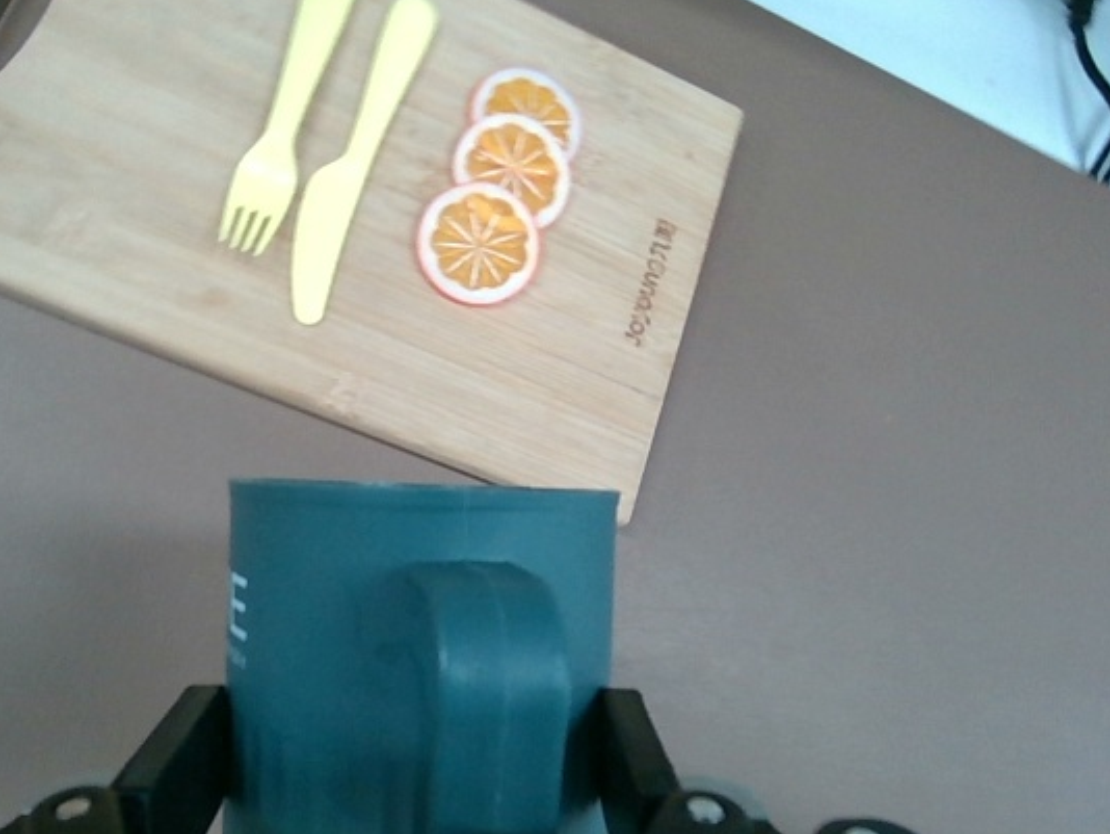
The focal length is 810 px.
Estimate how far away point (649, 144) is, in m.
0.409
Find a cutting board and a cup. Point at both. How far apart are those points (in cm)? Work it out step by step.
Cutting board: pixel (73, 198), depth ≈ 33.5 cm
Cup: pixel (420, 629), depth ≈ 11.3 cm
Offset across the image ≈ 20.3 cm
Depth offset = 33.5 - 11.3 = 22.2 cm
Total distance = sqrt(offset across the image^2 + depth offset^2) = sqrt(20.3^2 + 22.2^2) = 30.1 cm
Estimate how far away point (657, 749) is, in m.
0.130
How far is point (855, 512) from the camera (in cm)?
41.8
